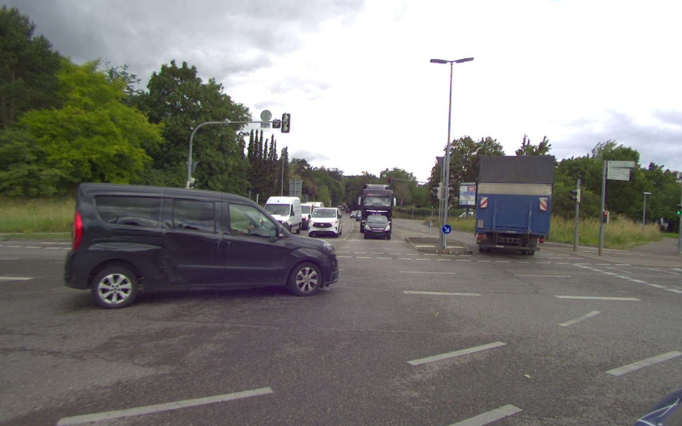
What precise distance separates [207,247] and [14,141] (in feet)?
99.5

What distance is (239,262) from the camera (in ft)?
21.9

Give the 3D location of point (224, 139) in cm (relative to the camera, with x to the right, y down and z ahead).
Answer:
(-1410, -855, 4864)

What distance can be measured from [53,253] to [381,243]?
16.1 metres

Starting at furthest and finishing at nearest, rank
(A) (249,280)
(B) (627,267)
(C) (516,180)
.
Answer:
(C) (516,180) → (B) (627,267) → (A) (249,280)

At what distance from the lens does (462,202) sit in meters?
52.1

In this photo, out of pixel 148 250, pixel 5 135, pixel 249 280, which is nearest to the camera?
pixel 148 250

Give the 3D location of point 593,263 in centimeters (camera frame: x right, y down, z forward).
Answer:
(854, 166, 1403)

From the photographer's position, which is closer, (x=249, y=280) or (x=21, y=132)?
(x=249, y=280)

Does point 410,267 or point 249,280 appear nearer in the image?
point 249,280

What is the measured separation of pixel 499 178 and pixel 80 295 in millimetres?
13953

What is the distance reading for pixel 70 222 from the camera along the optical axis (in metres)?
5.64

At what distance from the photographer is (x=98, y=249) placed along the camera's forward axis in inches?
227

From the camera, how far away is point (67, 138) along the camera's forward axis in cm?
3288

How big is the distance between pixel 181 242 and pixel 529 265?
10.9 m

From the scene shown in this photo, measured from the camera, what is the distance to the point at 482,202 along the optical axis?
1553cm

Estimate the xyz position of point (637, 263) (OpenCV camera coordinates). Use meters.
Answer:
(10.15, 1.68, 14.20)

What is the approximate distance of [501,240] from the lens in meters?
15.8

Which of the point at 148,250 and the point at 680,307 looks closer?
the point at 148,250

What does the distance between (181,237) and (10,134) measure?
30.5m

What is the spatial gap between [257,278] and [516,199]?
1159cm

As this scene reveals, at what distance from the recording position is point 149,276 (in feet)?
20.0

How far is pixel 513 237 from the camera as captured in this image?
17714 millimetres
